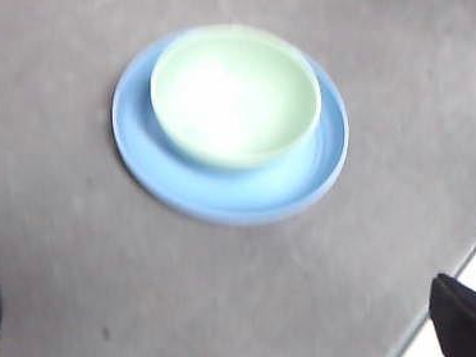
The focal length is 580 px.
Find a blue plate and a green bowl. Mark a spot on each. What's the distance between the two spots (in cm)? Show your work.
Blue plate: pixel (269, 192), depth ~ 47.0 cm
Green bowl: pixel (236, 92), depth ~ 52.1 cm
Offset in the image plane ~ 9.0 cm
Depth offset = 52.1 - 47.0 = 5.1 cm
Total distance = sqrt(offset in the image plane**2 + depth offset**2) = sqrt(9.0**2 + 5.1**2) = 10.3 cm
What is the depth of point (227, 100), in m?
0.522
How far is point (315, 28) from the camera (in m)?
0.590
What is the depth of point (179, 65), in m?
0.486
